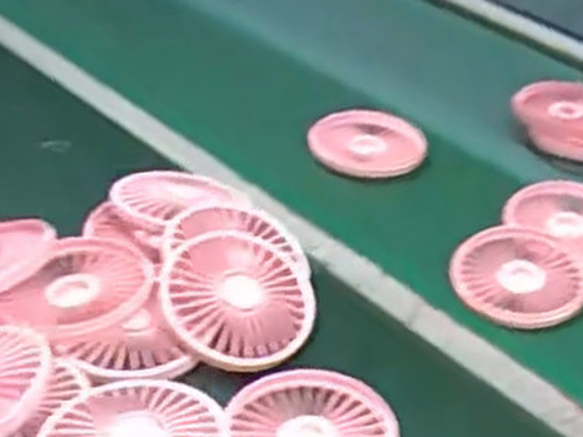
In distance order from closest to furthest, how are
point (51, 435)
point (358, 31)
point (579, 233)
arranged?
point (51, 435), point (579, 233), point (358, 31)

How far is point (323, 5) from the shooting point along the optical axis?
908 mm

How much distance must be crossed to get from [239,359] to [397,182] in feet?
0.830

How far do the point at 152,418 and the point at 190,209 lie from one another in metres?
0.165

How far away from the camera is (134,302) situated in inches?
21.79

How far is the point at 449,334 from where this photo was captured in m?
0.582

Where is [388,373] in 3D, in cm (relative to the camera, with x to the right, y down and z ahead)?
(5.4, 8.7, 55.3)

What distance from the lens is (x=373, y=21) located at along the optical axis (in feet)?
3.064

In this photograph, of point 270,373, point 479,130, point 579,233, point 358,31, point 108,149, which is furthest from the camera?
point 479,130

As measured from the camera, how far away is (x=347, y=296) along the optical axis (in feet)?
1.984

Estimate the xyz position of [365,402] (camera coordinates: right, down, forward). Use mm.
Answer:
(39, 98, 522)

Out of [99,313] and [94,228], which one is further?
[94,228]

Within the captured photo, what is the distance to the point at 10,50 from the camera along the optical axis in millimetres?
768

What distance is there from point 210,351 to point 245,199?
12.2 cm

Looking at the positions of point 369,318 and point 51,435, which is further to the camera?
point 369,318

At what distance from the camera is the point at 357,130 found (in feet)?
2.527

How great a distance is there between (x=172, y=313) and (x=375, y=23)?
18.66 inches

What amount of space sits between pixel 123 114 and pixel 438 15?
0.363m

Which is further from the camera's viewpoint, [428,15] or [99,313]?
[428,15]

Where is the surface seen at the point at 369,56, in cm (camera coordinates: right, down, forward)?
(7.6, -15.6, 96.8)

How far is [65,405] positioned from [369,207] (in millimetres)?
332

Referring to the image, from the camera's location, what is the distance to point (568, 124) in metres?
0.813

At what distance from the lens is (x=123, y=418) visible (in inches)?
19.19
